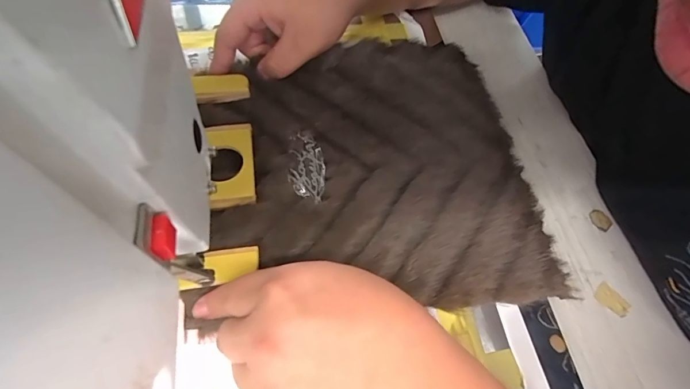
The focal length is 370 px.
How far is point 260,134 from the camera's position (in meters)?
0.302

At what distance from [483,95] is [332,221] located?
0.648 feet

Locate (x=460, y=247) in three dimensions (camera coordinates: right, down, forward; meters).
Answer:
(0.084, 0.039, 0.268)

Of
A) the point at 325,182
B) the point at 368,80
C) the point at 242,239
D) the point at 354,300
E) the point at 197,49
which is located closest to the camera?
the point at 354,300

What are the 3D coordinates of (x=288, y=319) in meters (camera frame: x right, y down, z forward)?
(-0.027, 0.061, 0.180)

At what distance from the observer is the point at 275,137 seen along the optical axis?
304 mm

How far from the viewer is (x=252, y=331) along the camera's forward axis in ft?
0.607

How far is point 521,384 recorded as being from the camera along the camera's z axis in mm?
240

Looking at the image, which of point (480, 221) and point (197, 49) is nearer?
point (480, 221)

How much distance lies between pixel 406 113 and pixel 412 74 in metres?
0.040

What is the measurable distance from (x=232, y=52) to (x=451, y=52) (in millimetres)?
206

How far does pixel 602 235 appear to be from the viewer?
12.52 inches

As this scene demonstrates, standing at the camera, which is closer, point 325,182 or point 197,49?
point 325,182

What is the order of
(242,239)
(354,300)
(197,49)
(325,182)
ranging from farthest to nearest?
(197,49) → (325,182) → (242,239) → (354,300)

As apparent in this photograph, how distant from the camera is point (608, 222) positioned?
322 mm

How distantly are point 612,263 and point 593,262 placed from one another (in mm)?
15

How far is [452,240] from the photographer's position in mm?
270

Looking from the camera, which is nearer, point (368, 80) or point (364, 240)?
point (364, 240)

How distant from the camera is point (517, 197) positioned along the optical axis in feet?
0.954

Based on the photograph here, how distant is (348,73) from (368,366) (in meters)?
0.246

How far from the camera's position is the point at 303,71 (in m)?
0.327

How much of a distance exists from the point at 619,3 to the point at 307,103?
1.268ft

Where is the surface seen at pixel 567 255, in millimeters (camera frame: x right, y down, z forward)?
(186, 51, 309)
